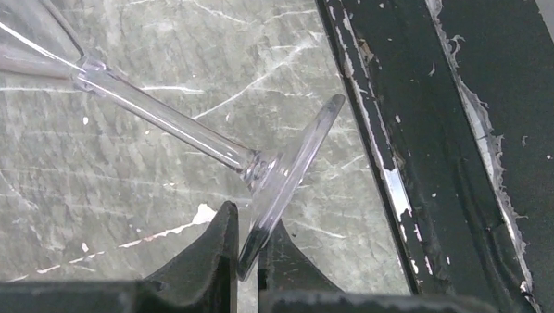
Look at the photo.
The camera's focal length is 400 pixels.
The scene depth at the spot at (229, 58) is 30.8 centimeters.
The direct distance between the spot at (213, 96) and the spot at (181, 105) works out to 2.9 centimeters.
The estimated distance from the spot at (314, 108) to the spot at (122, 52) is 17.9 centimeters.
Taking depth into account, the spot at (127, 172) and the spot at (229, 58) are 12.8 centimeters apart.
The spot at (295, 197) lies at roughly 28.2 centimeters from the camera.
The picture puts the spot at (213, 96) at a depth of 31.0 centimeters.
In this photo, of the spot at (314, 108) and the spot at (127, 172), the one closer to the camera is the spot at (314, 108).
